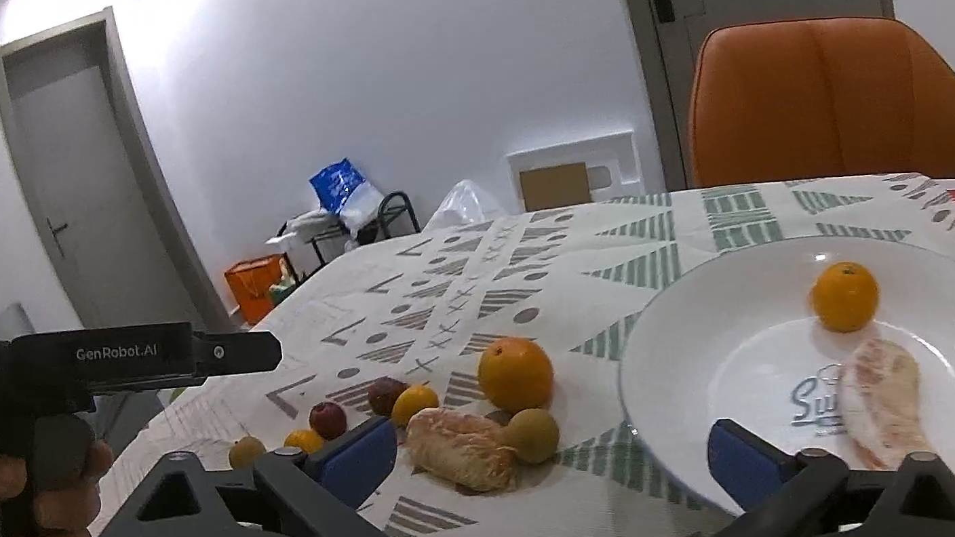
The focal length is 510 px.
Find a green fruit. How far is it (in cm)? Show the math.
Position in the image: (532, 432)
Endpoints: (513, 417), (553, 453)
Apparent size = sqrt((553 - 513)**2 + (453 - 417)**2) = 54 px
True size ~ 2.6 cm
Depth = focal length * true size / apparent size = 510 * 2.6 / 54 = 24.6 cm
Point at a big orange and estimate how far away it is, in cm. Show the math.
Position in the image: (513, 368)
Endpoints: (477, 375), (553, 375)
Apparent size = 553 - 477 = 76 px
True size ~ 4.0 cm
Depth = focal length * true size / apparent size = 510 * 4.0 / 76 = 26.8 cm
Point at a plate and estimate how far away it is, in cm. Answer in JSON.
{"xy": [732, 340], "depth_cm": 26.0}
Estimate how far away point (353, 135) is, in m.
1.86
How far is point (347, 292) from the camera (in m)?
0.50
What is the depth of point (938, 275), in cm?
21.6
